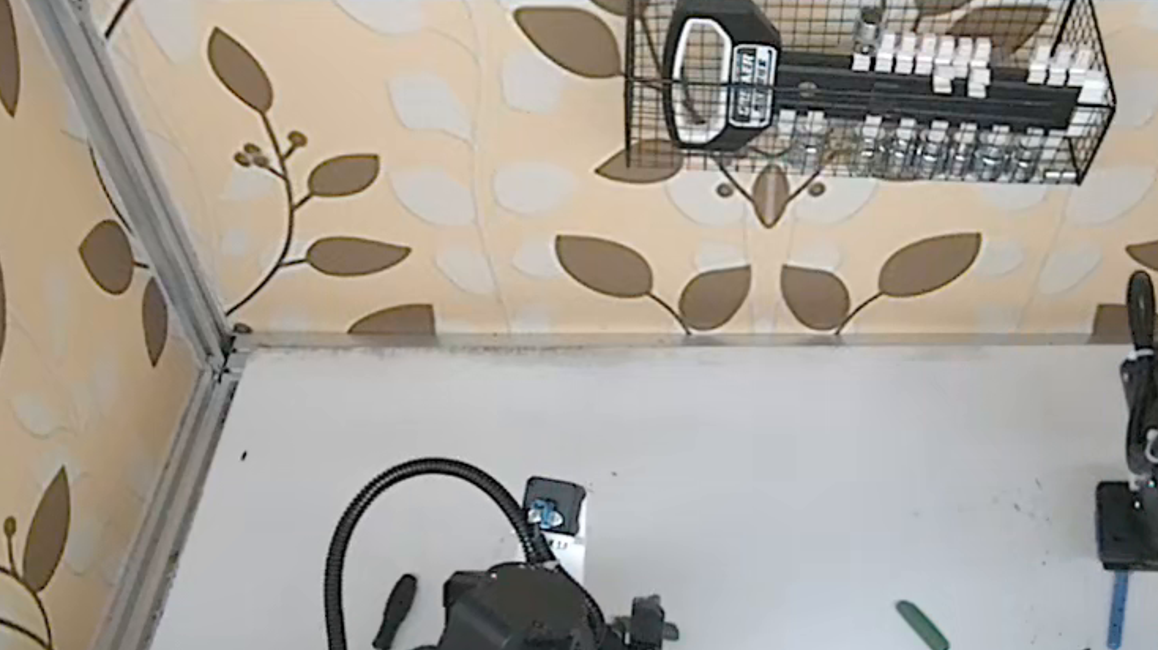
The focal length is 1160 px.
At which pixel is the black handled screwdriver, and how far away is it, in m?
(385, 631), 0.998 m
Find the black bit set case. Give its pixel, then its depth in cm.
(889, 103), 84.6 cm
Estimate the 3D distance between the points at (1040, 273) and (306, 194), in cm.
73.8
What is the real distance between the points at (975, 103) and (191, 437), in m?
0.854
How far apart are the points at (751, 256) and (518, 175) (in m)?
0.247
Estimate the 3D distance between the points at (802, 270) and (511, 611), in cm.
71.8
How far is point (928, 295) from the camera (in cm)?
123.1
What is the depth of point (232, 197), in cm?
112.4
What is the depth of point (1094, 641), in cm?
99.2
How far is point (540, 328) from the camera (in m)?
1.257
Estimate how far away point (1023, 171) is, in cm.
90.0
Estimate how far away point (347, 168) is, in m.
1.101
